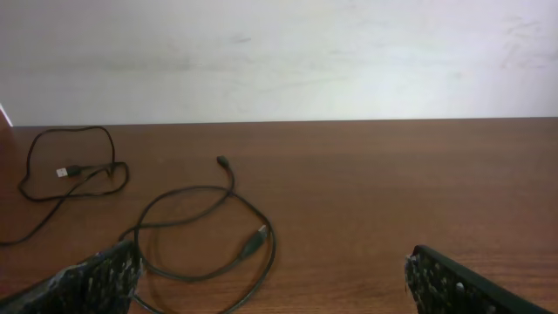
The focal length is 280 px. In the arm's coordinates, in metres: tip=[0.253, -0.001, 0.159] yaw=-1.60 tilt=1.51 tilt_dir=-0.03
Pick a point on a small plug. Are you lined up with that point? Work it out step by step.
Small plug: at (256, 240)
Going straight down, the gripper lands: below the picture
Offset right in the picture ~ -0.029 m
Offset up in the picture ~ 0.170 m
Picture right, in the arm's axes = (cos(yaw), sin(yaw)) = (cos(-1.60), sin(-1.60)) = (-0.029, -1.000)
Picture up, in the arm's axes = (-sin(yaw), cos(yaw)) = (1.000, -0.029)
Move = offset right * picture right + offset up * picture up = -0.029 * (-0.029, -1.000) + 0.170 * (1.000, -0.029) = (0.171, 0.024) m
Target = tip + move = (0.253, -0.001) + (0.171, 0.024) = (0.424, 0.023) m
Distance to move = sqrt(0.171**2 + 0.024**2) = 0.173 m
Lined up (within 0.02 m)? 0.173 >= 0.02, so no
